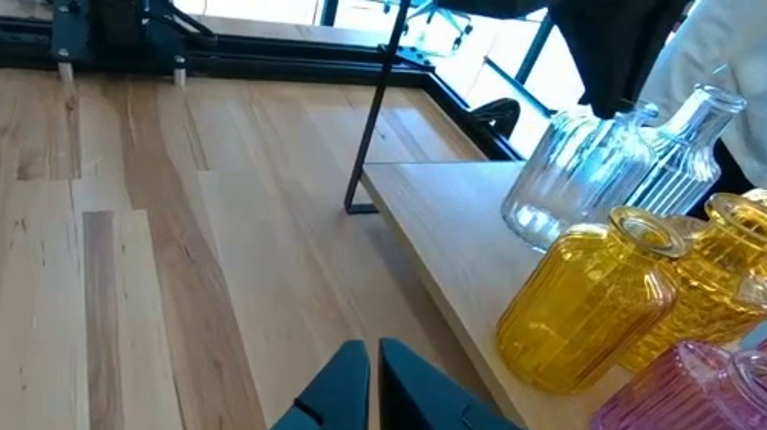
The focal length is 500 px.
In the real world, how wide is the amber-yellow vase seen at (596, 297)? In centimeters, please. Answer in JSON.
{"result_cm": 5.7}

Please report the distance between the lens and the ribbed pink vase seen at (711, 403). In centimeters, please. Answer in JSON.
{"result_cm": 20.1}

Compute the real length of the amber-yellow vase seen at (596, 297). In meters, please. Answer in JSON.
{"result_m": 0.103}

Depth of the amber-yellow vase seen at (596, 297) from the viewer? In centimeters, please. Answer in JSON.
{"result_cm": 23.1}

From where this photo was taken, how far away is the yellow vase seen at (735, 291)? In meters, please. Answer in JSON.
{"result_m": 0.249}

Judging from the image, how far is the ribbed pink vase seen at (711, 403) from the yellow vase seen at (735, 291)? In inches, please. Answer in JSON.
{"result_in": 3.2}

